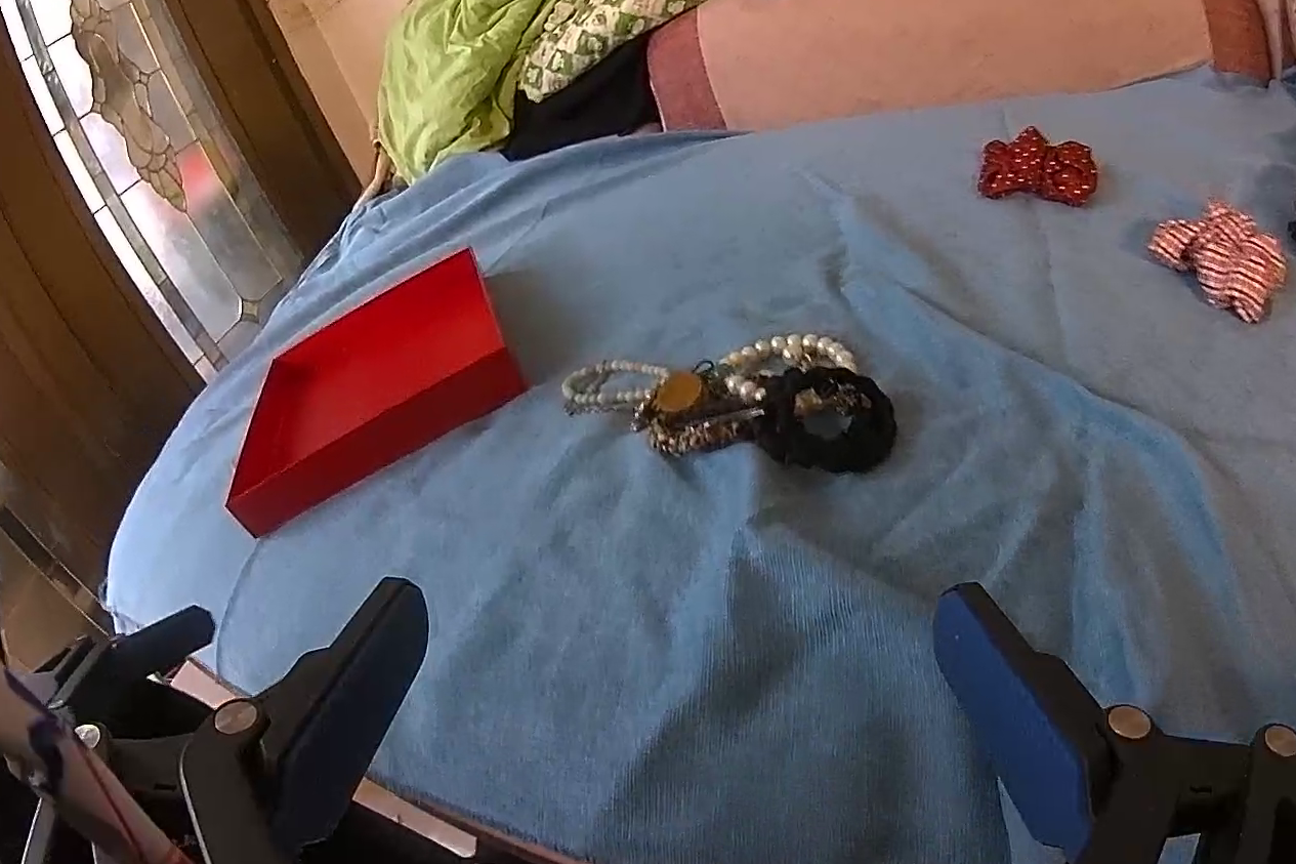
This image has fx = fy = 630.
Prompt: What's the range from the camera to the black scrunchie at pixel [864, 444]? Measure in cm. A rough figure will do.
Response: about 26 centimetres

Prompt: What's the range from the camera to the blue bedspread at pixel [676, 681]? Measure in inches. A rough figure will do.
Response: about 8 inches

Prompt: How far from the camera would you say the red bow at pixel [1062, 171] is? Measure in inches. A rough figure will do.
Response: about 14 inches

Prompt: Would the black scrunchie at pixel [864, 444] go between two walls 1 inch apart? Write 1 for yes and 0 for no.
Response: 0

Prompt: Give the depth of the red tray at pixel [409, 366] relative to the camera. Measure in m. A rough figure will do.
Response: about 0.49 metres

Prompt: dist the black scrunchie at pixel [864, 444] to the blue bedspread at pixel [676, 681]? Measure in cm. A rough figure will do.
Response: about 13 centimetres

